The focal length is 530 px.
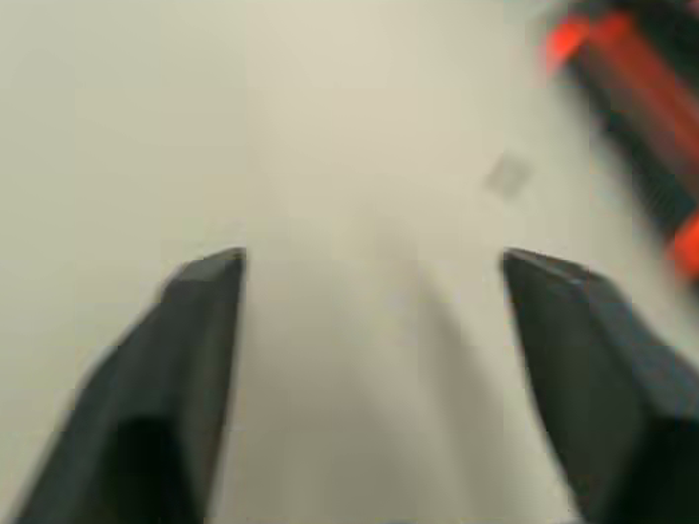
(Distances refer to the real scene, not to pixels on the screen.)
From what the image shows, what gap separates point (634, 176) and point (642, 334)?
127mm

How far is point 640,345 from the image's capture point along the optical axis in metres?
0.067

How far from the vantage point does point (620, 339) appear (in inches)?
2.64

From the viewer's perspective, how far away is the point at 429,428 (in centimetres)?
11.7

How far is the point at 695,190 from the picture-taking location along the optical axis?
0.158 m

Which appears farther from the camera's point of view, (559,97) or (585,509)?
(559,97)

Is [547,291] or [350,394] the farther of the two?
[350,394]

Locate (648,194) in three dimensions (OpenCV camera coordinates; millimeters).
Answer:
(95, -21, 170)

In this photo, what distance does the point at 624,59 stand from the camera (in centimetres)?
18.9

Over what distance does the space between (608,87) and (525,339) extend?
13.4cm

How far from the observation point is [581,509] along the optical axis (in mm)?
75

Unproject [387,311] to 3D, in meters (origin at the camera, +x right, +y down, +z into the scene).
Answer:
(0.010, 0.013, 0.137)

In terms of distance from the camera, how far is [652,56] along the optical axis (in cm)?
18.7

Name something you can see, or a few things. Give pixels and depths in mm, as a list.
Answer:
- knife (668, 132): 169 mm

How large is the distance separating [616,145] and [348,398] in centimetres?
13.4

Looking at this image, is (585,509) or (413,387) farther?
(413,387)

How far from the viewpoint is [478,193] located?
16.9cm
